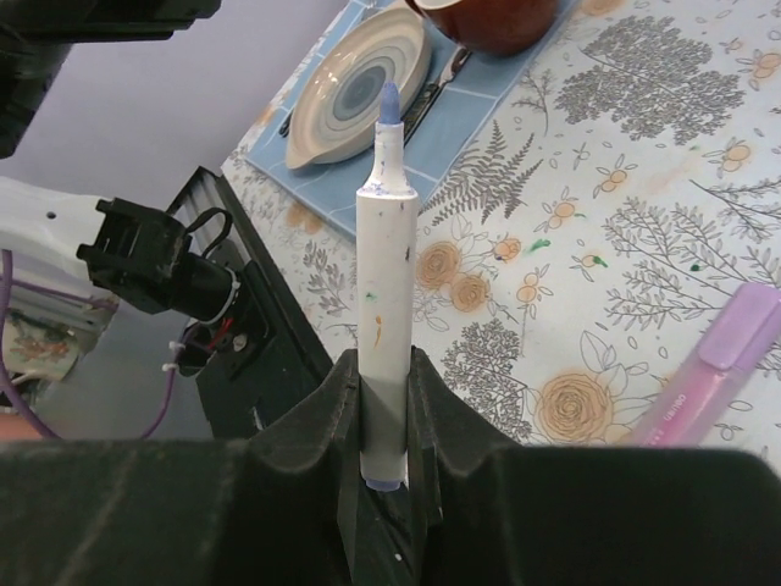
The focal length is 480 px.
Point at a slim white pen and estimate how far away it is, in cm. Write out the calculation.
Location: (388, 204)
Edges: (358, 286), (413, 286)
Size in the image = 413 - 358 = 55 px
Actual size ≈ 1.2 cm
Depth = focal length × actual size / size in the image = 480 × 1.2 / 55 = 10.5 cm
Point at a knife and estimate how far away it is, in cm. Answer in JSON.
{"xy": [424, 100], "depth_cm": 43.9}
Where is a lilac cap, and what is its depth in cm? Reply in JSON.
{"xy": [738, 338], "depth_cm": 20.8}
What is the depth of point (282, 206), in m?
0.54
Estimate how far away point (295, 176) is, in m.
0.52
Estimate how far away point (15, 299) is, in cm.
68.8
